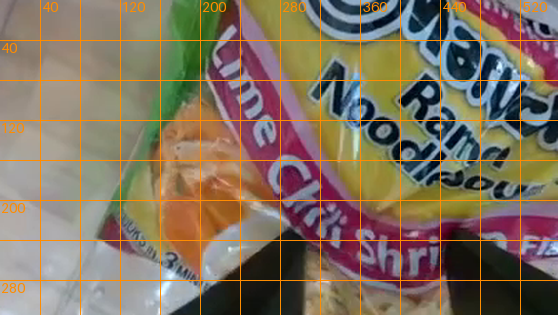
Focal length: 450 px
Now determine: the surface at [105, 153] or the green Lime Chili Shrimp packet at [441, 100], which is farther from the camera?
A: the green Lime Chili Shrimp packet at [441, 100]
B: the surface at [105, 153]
B
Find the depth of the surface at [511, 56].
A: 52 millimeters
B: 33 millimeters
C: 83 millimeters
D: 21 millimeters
C
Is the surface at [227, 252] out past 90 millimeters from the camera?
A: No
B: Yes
B
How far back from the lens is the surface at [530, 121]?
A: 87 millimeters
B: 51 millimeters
A
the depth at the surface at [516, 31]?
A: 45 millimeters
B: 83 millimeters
B
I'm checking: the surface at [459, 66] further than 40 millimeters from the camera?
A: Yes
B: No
A
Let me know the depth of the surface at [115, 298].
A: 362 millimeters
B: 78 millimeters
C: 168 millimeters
C
